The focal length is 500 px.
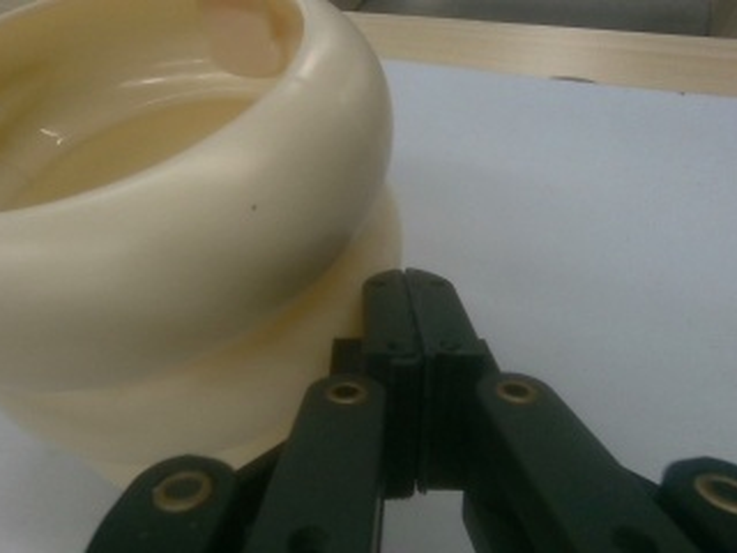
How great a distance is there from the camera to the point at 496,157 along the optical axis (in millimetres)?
222

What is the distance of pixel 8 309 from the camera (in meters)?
0.066

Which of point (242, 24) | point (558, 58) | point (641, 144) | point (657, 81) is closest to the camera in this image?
point (242, 24)

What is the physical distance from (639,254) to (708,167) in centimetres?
6.0

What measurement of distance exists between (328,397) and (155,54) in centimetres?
14.1

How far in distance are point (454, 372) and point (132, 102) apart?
145 millimetres

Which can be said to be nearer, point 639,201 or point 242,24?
point 242,24

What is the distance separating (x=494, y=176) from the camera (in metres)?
0.214

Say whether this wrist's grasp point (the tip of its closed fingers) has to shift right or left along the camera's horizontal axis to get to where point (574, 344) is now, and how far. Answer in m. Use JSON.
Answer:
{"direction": "right", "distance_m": 0.059}

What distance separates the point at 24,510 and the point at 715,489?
0.555ft

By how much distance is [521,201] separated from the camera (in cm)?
20.3

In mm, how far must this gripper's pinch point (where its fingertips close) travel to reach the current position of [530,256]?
90

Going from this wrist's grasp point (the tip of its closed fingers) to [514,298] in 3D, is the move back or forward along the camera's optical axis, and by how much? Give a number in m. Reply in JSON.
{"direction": "forward", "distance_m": 0.062}

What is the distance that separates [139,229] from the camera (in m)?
0.069

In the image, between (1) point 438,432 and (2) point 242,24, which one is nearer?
(1) point 438,432

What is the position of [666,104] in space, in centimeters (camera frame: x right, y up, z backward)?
(13.9, 8.0, -23.5)

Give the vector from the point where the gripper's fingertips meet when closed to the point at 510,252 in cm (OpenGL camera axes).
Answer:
(4.6, 1.5, -7.5)

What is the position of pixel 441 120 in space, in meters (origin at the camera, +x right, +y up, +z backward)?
(0.035, 0.075, -0.242)

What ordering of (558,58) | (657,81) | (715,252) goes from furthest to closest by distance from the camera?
(558,58) > (657,81) > (715,252)

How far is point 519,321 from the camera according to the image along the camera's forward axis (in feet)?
0.552

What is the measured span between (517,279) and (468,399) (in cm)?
11.1

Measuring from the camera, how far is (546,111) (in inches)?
9.45

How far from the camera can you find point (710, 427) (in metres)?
0.140

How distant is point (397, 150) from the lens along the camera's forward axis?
0.231 meters

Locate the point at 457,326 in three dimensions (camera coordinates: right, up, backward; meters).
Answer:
(0.015, -0.008, -0.085)

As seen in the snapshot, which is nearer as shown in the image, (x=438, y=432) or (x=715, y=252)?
(x=438, y=432)

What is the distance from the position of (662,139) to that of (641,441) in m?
0.142
